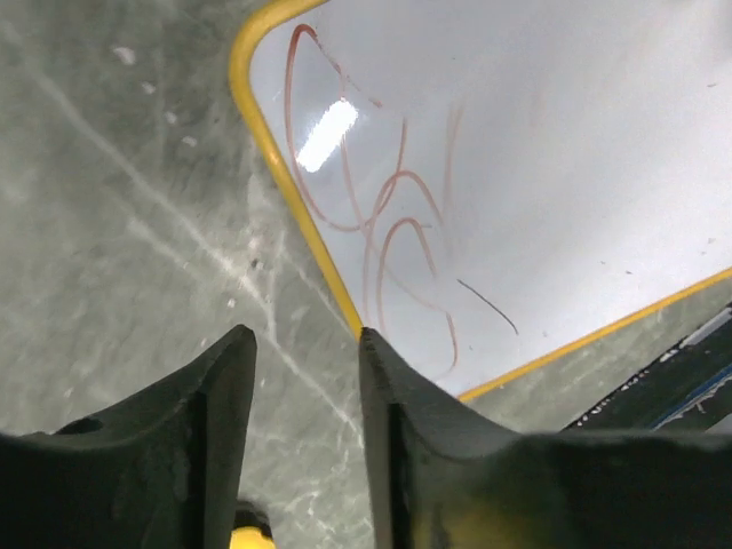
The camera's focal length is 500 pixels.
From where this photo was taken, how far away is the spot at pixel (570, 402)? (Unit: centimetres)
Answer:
31.5 centimetres
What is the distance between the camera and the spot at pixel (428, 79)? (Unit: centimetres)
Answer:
16.8 centimetres
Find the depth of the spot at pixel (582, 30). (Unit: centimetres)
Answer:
17.5 centimetres
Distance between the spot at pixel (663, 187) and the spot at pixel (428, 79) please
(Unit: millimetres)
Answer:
130 millimetres
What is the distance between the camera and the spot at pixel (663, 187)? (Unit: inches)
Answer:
9.1 inches
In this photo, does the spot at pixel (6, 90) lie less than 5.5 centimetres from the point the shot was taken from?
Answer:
no
